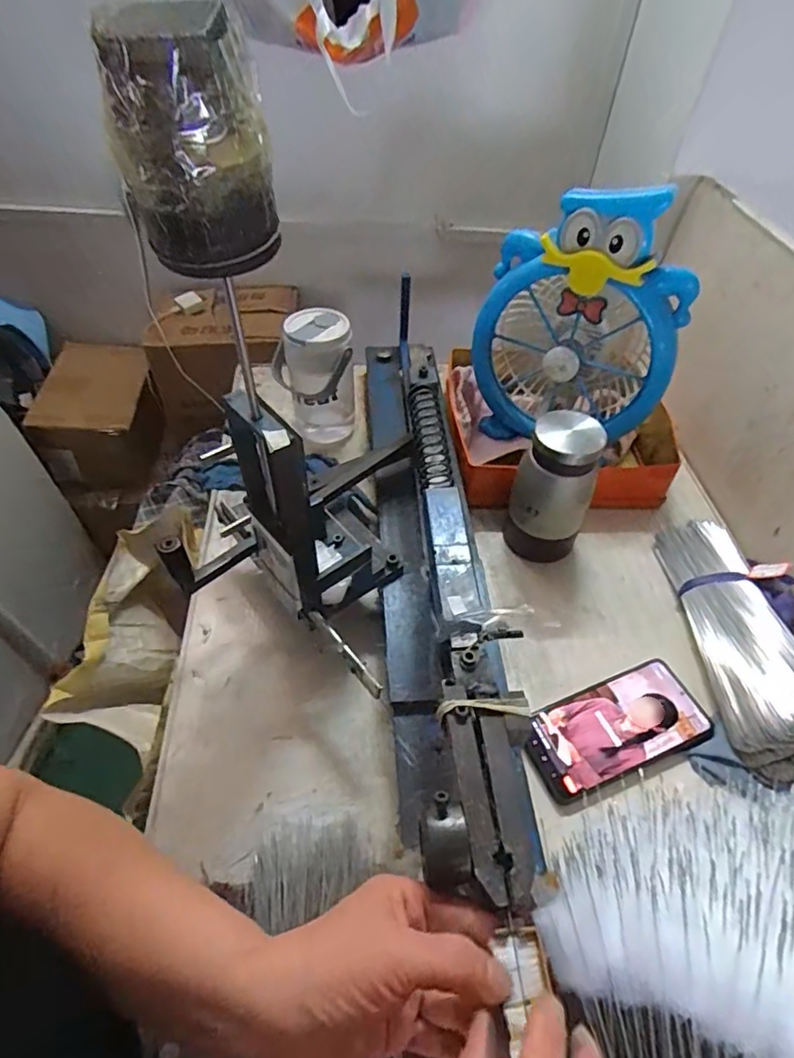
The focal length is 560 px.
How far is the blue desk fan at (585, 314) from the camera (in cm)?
65.1
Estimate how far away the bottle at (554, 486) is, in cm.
57.5
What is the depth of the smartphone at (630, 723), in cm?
49.0
